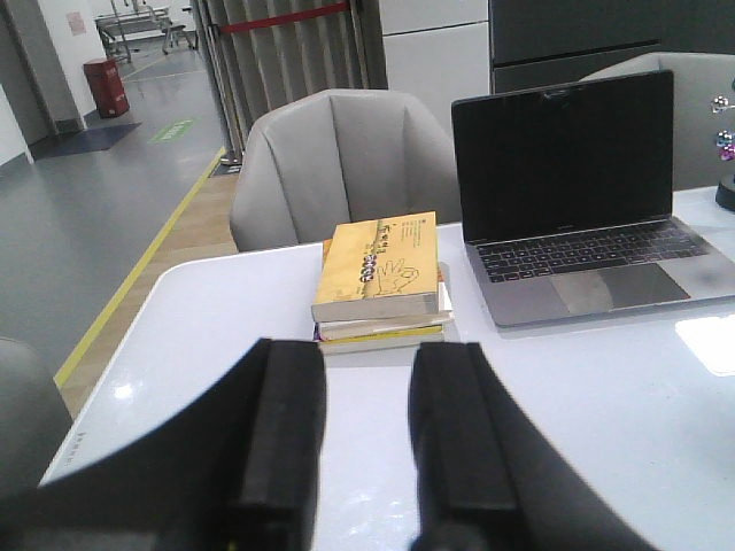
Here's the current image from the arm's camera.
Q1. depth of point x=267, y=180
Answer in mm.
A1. 1106 millimeters

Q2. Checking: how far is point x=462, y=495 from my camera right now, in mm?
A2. 72 millimeters

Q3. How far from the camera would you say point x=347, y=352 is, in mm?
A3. 655 millimeters

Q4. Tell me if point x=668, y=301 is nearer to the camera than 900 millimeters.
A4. Yep

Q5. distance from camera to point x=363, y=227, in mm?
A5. 797 millimeters

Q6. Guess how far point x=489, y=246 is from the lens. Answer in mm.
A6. 811 millimeters

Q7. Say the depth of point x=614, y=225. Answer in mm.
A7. 813 millimeters

